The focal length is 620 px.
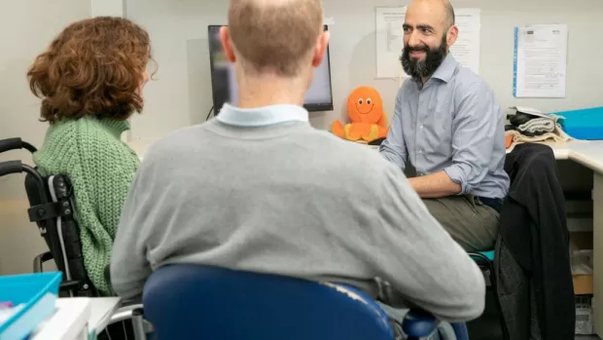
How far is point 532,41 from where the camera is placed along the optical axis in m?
3.01

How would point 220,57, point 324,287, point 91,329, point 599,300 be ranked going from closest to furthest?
point 324,287, point 91,329, point 599,300, point 220,57

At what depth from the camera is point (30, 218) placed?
1.44 metres

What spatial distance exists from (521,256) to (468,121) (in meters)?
0.51

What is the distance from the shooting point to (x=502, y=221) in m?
2.03

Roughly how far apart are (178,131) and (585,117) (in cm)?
240

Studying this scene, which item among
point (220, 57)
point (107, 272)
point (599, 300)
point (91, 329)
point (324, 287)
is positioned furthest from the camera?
point (220, 57)

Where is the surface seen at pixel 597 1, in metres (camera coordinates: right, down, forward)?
(1.42, -0.81, 2.98)

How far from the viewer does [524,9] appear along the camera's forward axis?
9.84 ft

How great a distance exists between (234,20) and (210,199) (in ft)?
0.98

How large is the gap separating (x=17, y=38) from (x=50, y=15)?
30 centimetres

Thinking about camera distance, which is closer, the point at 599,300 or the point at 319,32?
the point at 319,32

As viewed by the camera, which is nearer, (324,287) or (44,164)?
(324,287)

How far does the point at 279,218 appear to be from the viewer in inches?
36.1

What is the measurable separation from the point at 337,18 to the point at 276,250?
2299 mm

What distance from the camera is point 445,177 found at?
2.17 m

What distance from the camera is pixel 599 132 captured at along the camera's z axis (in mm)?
2791

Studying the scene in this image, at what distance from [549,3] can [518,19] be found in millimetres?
161

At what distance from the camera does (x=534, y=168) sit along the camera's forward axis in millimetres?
1982

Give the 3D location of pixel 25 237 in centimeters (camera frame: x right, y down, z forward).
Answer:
(-97, 24, 219)

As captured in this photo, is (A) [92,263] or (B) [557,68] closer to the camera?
(A) [92,263]

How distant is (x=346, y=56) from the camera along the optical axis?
3.07 meters

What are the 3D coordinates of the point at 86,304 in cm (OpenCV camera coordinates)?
(-38, 23, 109)
